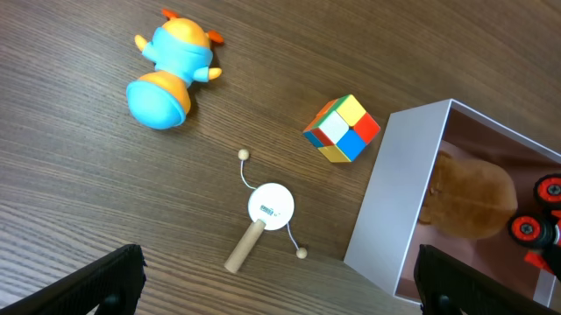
[request] Once the image is turned upside down by a half-turn rotation, is the brown plush at (x=470, y=205) on the left or right of the short wooden handle at (x=250, y=237)?
[reply] left
[request] Of the two ends of the x-interval covering the brown plush at (x=470, y=205) and the short wooden handle at (x=250, y=237), which, left or right, is set by the short wooden handle at (x=250, y=237)?
[reply] left
